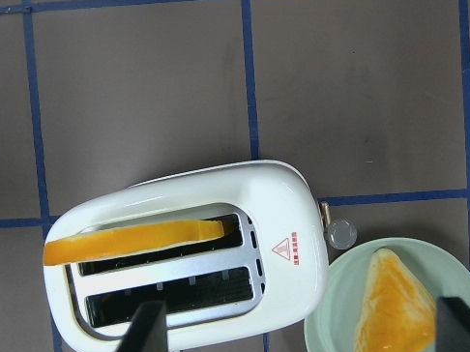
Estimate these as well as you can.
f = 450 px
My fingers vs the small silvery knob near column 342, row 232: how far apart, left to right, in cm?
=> Estimate: 4.9cm to the right.
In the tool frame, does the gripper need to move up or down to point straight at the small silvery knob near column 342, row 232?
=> It's down.
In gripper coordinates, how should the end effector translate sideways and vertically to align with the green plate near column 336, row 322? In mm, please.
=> The gripper should go 68mm to the right and 176mm down.
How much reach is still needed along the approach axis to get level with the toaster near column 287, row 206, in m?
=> The toaster near column 287, row 206: 0.184m.
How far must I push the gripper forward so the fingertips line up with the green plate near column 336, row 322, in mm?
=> About 339mm, forward only.
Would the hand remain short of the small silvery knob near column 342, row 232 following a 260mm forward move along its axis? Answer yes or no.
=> No.
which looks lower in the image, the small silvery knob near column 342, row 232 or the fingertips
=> The fingertips are lower in the image.
